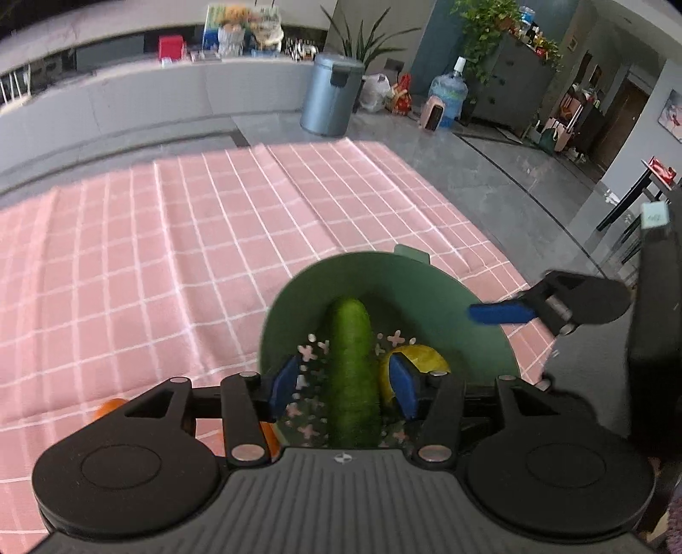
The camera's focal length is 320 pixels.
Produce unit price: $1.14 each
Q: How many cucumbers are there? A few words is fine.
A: Just one cucumber
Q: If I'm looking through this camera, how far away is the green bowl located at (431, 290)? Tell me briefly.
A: The camera sees the green bowl located at (431, 290) at a depth of 27.4 cm.
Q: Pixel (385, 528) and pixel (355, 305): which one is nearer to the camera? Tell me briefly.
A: In the comparison between pixel (385, 528) and pixel (355, 305), the closer to the camera is pixel (385, 528).
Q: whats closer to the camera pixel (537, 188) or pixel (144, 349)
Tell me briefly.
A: In the depth comparison of pixel (537, 188) and pixel (144, 349), the closer one is pixel (144, 349).
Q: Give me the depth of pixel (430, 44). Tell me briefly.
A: Along the camera's viewing axis, pixel (430, 44) is 180.9 cm out.
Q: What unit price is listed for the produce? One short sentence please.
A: The listed unit price is $1.14 each.
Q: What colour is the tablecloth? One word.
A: Pink
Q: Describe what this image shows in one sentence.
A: A black gripper with blue pads reaches over a green colander holding a cucumber and a yellow item, on a pink checked tablecloth in a room with a grey tiled floor.
